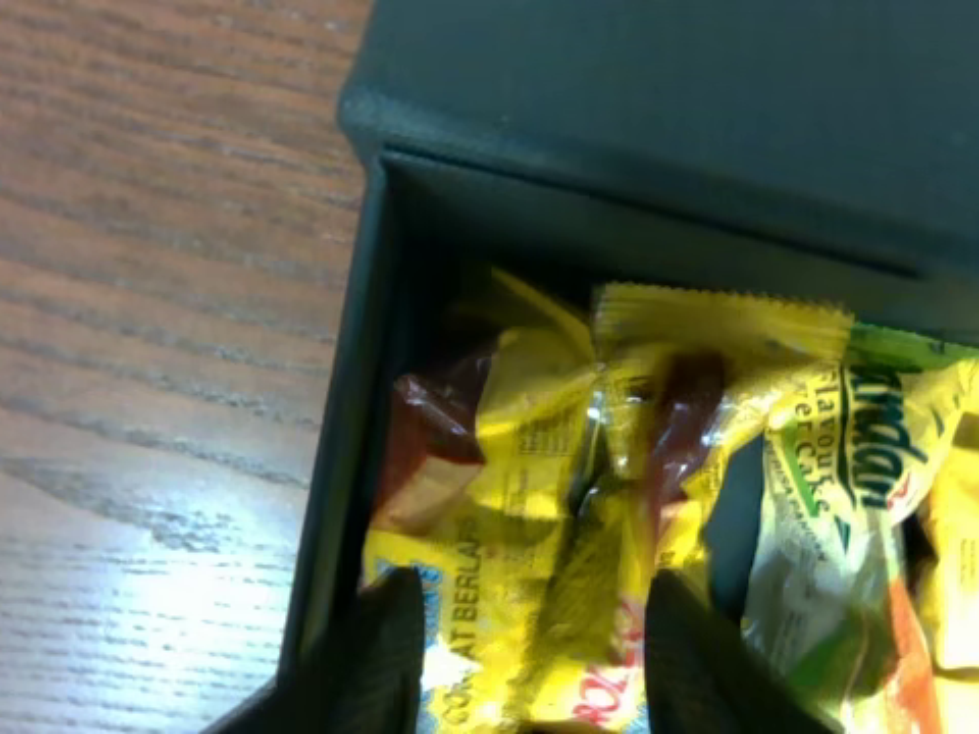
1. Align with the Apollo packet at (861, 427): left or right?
right
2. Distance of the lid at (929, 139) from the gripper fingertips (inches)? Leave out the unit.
3.5
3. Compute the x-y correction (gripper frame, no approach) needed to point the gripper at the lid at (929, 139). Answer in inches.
right: 2.3 and up: 2.4
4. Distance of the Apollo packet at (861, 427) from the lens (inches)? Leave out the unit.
5.4
